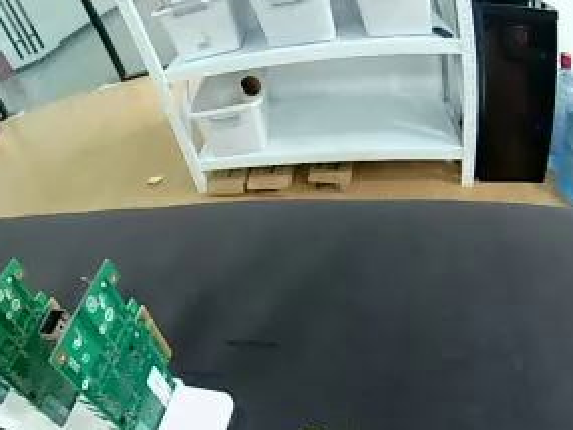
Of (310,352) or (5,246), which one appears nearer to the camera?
(310,352)

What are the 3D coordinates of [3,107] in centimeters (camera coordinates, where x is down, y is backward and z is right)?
(-123.0, -352.4, -273.0)

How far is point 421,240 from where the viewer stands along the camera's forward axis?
0.381 meters

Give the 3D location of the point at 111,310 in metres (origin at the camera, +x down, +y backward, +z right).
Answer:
(0.048, -0.199, -0.088)

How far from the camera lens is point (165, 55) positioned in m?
2.312

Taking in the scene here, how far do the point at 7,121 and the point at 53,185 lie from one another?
2156 mm

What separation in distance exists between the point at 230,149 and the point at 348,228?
132.5cm

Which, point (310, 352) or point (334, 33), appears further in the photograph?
point (334, 33)

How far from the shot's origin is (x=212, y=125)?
63.61 inches

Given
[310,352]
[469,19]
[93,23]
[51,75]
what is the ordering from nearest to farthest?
[310,352] → [469,19] → [93,23] → [51,75]

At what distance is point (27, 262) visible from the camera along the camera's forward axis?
0.467 meters

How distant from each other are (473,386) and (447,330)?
0.050 m

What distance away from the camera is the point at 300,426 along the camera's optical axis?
0.263 meters

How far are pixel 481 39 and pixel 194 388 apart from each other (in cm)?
141.3

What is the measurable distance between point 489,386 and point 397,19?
4.159ft

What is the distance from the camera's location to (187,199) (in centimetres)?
180.7

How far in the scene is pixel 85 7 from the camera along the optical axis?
2.819m

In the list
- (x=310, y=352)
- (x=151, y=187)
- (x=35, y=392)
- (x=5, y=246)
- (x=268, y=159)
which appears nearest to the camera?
(x=35, y=392)

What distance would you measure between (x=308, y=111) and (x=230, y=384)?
165.7 centimetres

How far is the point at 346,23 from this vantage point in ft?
4.708

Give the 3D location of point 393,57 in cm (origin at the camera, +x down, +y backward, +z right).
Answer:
(-68.8, -173.9, 49.7)

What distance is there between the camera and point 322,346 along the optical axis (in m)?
0.313

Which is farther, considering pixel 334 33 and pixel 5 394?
pixel 334 33
